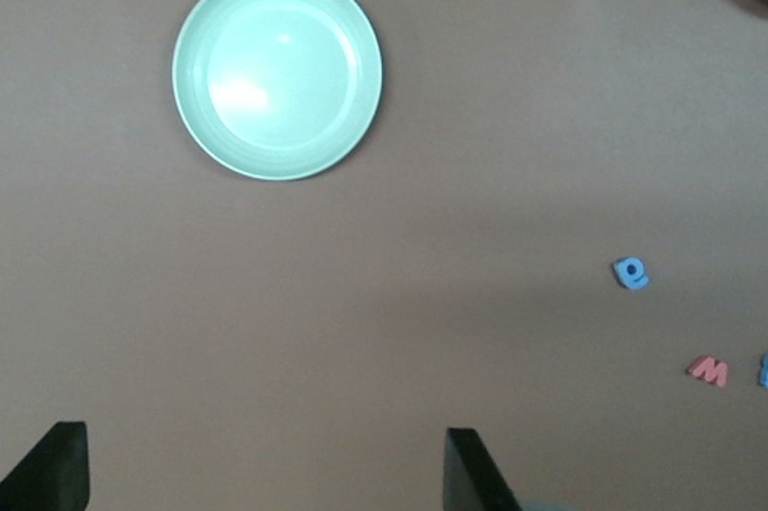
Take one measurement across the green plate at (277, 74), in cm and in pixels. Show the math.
Real size ≈ 20.1 cm
Opposite edges: (171, 74), (382, 74)
Size in pixels = 382 - 171 = 211 px
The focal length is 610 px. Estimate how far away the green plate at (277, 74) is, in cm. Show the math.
Depth = focal length × real size / size in pixels = 610 × 20.1 / 211 = 58.1 cm
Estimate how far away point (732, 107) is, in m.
0.593
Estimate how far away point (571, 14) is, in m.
0.586
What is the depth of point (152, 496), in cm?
66.1
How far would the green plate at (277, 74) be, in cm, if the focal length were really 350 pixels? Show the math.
Depth = focal length × real size / size in pixels = 350 × 20.1 / 211 = 33.3 cm
